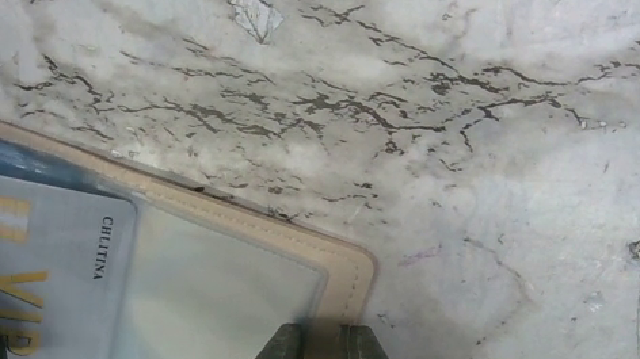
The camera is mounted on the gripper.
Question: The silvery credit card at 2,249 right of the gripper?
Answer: nope

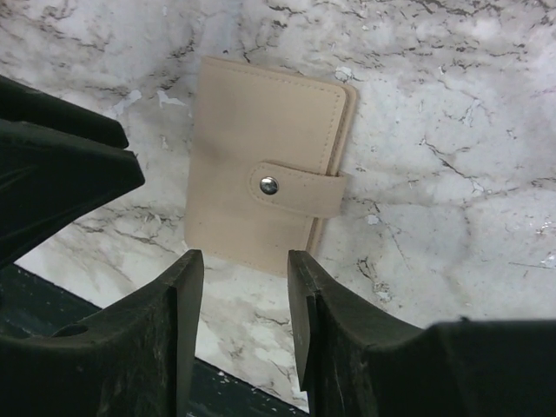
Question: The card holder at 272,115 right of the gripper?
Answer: yep

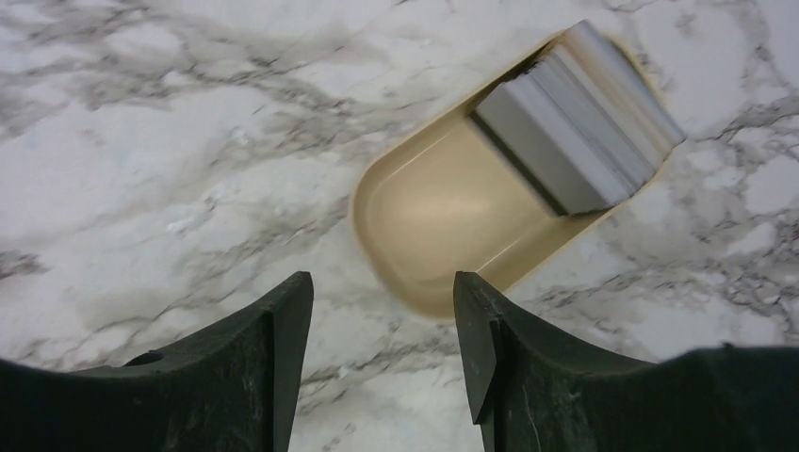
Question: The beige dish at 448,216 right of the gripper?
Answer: yep

